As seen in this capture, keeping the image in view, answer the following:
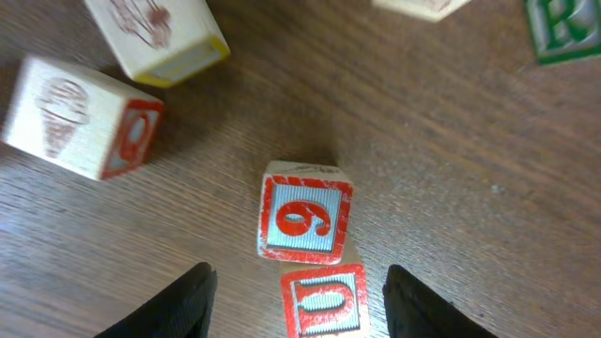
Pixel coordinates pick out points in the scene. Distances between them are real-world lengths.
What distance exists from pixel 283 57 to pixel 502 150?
0.104m

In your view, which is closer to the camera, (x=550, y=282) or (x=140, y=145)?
(x=140, y=145)

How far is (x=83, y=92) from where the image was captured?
9.3 cm

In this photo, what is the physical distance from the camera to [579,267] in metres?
0.144

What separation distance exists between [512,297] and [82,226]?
20.1cm

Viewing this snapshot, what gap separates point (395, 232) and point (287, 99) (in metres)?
0.076

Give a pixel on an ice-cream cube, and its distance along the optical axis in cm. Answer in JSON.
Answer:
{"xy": [81, 118], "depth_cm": 9.5}

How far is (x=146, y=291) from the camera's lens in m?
0.137

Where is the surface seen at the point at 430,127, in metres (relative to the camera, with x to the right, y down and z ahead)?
(0.057, -0.018, 0.131)

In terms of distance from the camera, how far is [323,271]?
10.5cm

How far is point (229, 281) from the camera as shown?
0.138 m

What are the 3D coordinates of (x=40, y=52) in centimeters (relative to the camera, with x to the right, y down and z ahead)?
(-10.2, -4.6, 12.0)

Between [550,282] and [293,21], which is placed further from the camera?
[550,282]

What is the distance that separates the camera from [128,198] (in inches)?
5.15

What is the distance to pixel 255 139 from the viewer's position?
0.129 m

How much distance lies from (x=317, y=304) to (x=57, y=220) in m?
0.117

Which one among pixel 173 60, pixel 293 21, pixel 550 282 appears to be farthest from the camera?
pixel 550 282

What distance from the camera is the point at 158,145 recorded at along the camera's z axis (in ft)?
0.419
